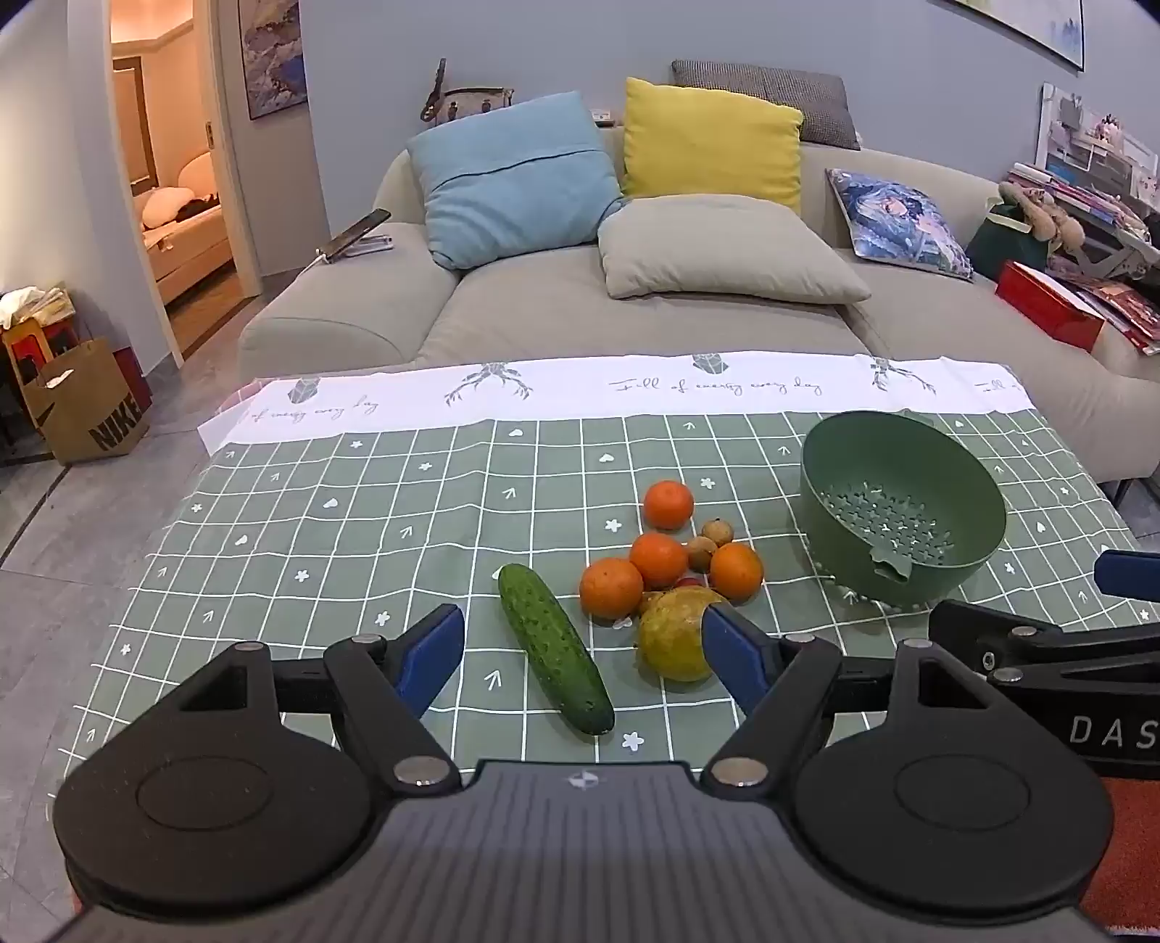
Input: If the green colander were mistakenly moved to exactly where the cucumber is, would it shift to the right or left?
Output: Left.
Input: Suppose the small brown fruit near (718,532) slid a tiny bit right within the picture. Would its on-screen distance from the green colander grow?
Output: No.
